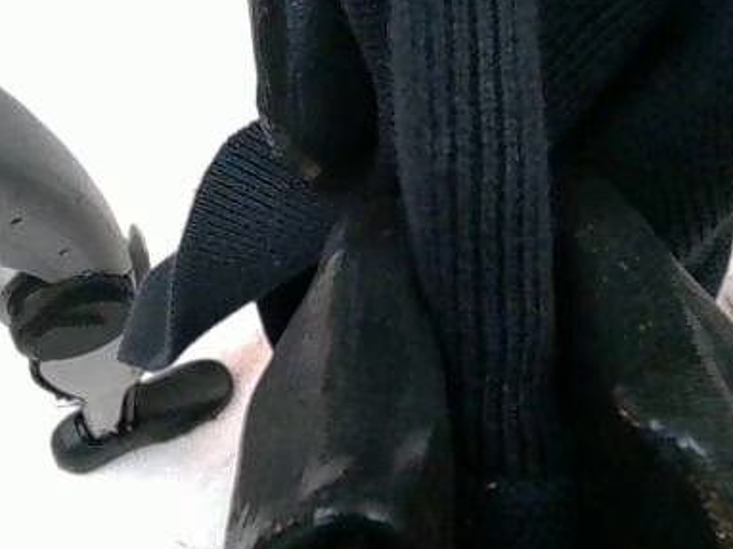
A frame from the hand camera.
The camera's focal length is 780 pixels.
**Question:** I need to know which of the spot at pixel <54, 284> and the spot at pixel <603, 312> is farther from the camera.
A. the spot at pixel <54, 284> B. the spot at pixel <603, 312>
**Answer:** A.

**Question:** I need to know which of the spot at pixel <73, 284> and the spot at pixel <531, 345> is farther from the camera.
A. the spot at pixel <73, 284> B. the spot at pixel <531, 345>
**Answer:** A.

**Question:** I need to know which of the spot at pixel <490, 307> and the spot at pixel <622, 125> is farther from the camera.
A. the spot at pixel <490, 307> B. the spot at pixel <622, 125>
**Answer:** B.

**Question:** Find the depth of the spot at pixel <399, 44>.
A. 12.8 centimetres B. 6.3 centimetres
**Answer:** B.

